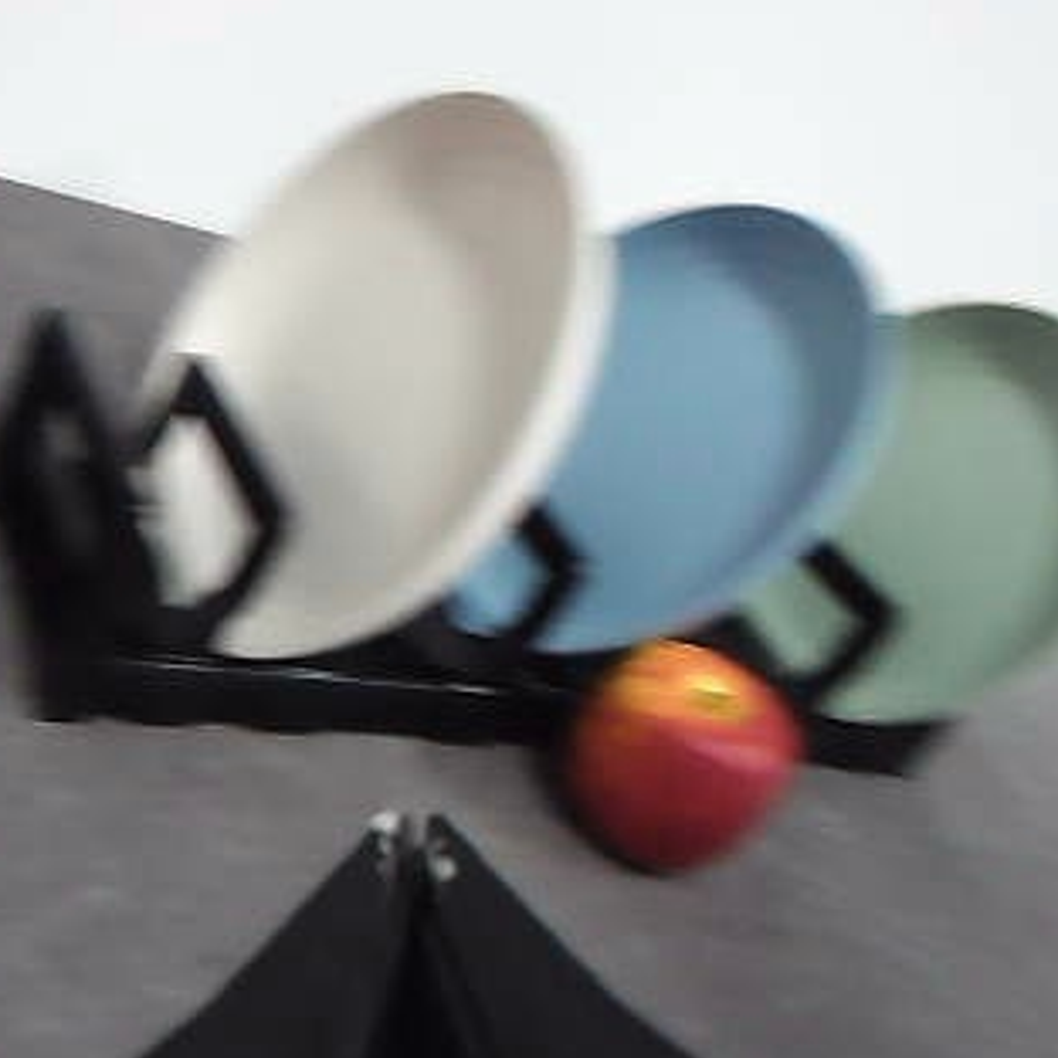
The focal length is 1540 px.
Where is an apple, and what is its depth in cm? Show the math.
Location: (683, 751)
Edges: (597, 835), (755, 676)
Apparent size = √((755 − 597)² + (835 − 676)²) = 224 px
Actual size ≈ 7.6 cm
Depth = focal length × actual size ÷ apparent size = 1540 × 7.6 ÷ 224 = 52.2 cm
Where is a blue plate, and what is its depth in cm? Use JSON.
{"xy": [730, 428], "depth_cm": 57.3}
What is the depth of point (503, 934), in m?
0.107
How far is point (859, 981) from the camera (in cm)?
53.0
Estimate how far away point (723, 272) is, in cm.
59.6
